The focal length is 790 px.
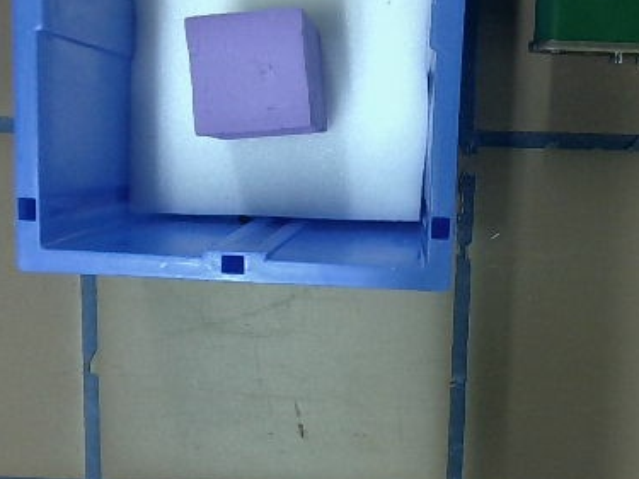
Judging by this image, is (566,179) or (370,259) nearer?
(370,259)

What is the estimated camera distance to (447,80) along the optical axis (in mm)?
365

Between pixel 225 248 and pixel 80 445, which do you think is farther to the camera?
pixel 80 445

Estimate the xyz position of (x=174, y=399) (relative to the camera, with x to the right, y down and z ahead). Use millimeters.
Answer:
(-96, 107, 540)

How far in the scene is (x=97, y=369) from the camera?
1.786 feet

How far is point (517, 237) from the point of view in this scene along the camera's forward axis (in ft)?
1.620

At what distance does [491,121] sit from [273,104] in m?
0.147

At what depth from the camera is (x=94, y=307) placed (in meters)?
0.539

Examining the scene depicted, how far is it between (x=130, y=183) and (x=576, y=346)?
29.9 cm

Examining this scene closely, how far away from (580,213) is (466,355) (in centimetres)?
11.8

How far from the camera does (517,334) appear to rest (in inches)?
19.75

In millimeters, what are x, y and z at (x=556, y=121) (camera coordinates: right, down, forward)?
(148, -74, 481)

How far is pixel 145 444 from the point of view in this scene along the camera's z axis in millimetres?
547

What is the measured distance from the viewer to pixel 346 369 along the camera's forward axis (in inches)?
20.48

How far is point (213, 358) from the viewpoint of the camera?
53.2 cm

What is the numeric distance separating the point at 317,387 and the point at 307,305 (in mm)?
56

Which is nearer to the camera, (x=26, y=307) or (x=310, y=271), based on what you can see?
(x=310, y=271)

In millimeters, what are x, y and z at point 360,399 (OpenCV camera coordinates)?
(27, 106, 522)

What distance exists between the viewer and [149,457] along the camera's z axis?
1.797 ft

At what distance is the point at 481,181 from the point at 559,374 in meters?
0.137

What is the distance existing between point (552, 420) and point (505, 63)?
233 millimetres
